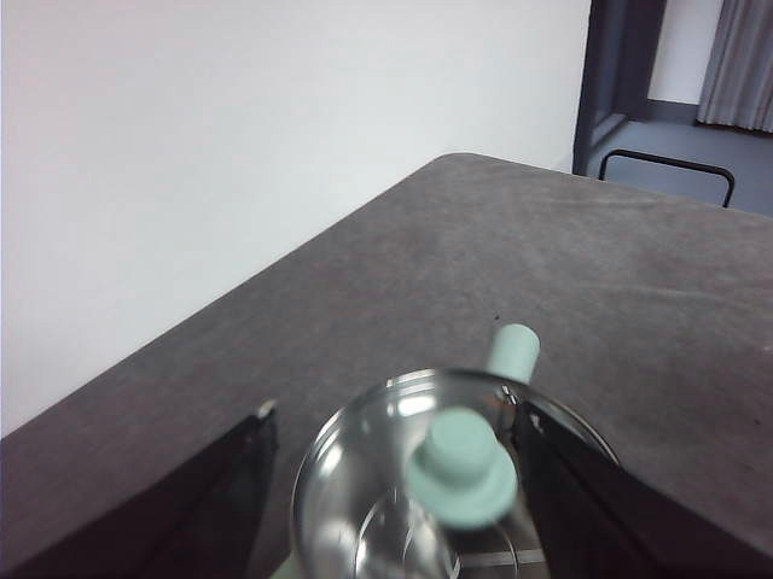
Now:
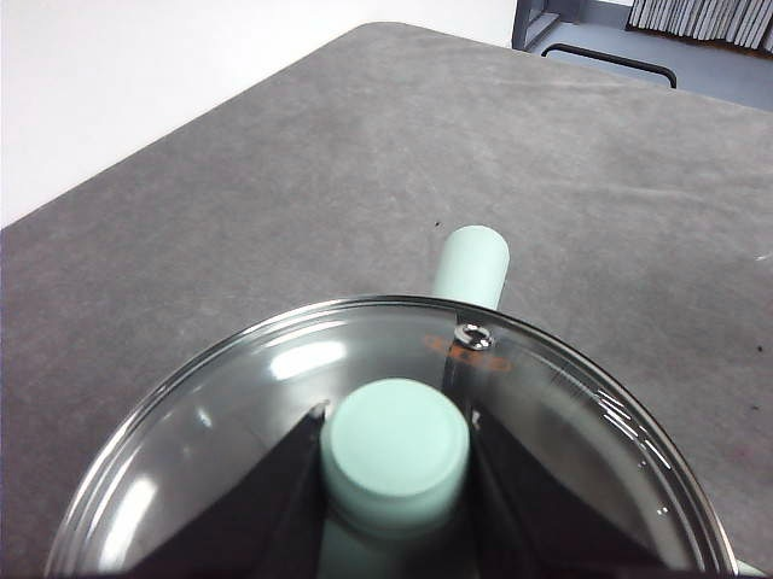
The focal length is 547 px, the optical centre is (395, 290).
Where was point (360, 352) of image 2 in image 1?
[438, 401]
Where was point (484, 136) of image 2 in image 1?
[537, 247]
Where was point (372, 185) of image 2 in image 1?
[446, 287]
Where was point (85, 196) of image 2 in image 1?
[239, 296]
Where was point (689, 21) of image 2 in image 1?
[757, 115]
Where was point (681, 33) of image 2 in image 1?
[751, 127]
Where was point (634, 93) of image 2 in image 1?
[668, 208]
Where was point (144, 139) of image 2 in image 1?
[278, 254]
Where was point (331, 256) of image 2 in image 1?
[415, 342]
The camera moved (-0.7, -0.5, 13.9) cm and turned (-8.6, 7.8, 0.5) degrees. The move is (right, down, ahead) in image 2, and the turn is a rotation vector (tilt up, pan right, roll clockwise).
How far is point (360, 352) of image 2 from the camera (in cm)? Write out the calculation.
In image 1: (438, 401)
Lens distortion: small
With the camera's turn undone = (438, 401) rotated by (8.6, -7.8, -0.5) degrees = (364, 317)
Shift in y = 317 - 352 = -35 px
Pixels from centre = 317 - 290 = 27 px
Depth = (focal length * move down - pixels from centre * move ahead) / shift = (547 * (-0.5) - 27 * 13.9) / (-35) = (-273.5 - 375.3) / (-35) = -648.8 / (-35) = 18.5 cm
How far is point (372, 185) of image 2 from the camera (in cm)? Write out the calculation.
In image 1: (446, 287)
Lens distortion: small
With the camera's turn undone = (446, 287) rotated by (8.6, -7.8, -0.5) degrees = (371, 204)
Shift in y = 204 - 185 = 19 px
Pixels from centre = 204 - 290 = -86 px
Depth = (focal length * move down - pixels from centre * move ahead) / shift = (547 * (-0.5) - (-86) * 13.9) / 19 = (-273.5 - (-1195.4)) / 19 = 921.9 / 19 = 48.5 cm
